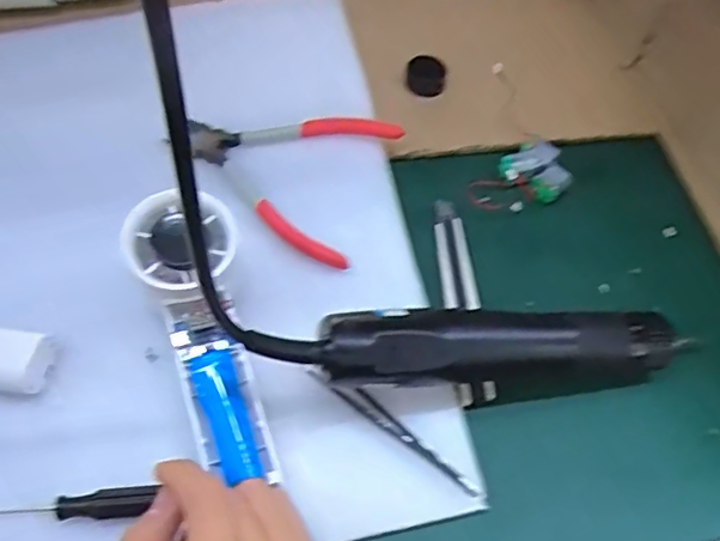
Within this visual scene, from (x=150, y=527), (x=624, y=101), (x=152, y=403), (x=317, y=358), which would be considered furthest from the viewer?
(x=624, y=101)

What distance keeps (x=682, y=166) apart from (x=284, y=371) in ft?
1.041

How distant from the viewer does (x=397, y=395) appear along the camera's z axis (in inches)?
14.31

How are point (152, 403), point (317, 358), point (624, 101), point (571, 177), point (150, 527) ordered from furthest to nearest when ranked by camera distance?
point (624, 101) → point (571, 177) → point (152, 403) → point (317, 358) → point (150, 527)

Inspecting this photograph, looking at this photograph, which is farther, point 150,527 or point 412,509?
point 412,509

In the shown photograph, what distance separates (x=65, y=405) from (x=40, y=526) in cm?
6.3

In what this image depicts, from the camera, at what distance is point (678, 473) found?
1.266 ft

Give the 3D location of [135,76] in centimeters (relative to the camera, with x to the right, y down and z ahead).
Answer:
(-14.6, -12.7, 44.8)

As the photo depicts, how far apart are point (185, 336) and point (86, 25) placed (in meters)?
0.280

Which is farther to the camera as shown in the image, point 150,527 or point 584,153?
point 584,153

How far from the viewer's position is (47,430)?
0.355 meters

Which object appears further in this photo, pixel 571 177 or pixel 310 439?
pixel 571 177

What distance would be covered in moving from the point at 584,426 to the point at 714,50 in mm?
254

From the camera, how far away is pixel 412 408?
36.9 centimetres

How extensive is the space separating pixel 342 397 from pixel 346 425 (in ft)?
0.048

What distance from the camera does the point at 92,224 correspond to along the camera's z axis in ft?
1.432

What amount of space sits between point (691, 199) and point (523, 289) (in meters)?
0.155

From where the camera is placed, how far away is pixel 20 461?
347mm

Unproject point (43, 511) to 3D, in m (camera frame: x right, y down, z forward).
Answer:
(-0.150, 0.114, 0.326)

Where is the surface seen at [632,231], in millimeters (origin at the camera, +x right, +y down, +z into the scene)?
(179, -26, 451)

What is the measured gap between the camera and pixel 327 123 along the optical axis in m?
0.461

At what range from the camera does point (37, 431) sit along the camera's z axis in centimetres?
35.5

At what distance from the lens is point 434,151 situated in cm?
47.9
